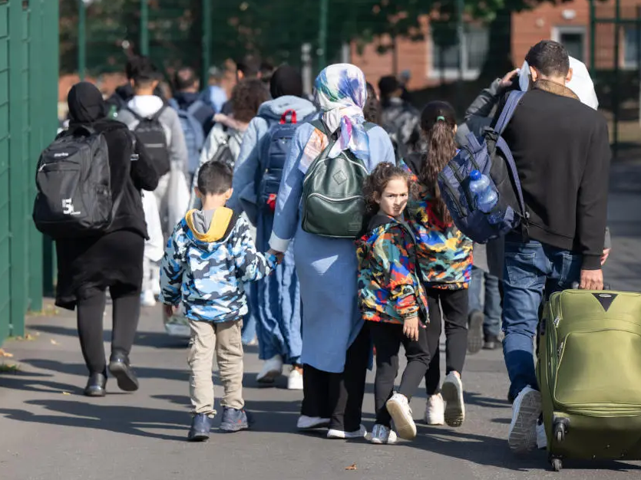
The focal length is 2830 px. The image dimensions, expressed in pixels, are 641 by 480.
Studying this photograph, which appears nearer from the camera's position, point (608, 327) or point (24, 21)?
point (608, 327)

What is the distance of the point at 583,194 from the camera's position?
12.8 meters

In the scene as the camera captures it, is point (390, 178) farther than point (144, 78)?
No

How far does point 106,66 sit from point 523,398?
28378 millimetres

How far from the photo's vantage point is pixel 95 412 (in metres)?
15.3

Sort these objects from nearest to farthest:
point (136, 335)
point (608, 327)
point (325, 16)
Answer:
point (608, 327), point (136, 335), point (325, 16)

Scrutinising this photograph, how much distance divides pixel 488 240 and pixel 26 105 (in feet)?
28.6

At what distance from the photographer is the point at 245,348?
1961 centimetres

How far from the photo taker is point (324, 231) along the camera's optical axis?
13524mm

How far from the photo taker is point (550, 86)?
1303cm

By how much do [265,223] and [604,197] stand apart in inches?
171

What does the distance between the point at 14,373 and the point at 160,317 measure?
14.9 feet

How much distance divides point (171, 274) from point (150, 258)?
7963 mm

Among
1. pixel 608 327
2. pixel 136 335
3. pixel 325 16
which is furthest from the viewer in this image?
pixel 325 16

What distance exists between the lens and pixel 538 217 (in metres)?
12.9

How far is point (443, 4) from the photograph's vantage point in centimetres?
4111

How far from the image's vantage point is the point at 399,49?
43.2 m

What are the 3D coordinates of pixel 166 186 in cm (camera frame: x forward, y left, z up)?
(2290, 124, 43)

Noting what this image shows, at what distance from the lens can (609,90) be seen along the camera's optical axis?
53190 millimetres

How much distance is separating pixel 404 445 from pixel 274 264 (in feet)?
3.80

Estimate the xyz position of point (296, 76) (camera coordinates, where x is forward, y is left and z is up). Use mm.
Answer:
(17376, 146, 1008)

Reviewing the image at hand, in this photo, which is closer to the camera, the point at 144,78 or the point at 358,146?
the point at 358,146

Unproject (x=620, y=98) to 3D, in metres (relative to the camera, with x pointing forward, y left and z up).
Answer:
(50.31, -5.34, 2.52)
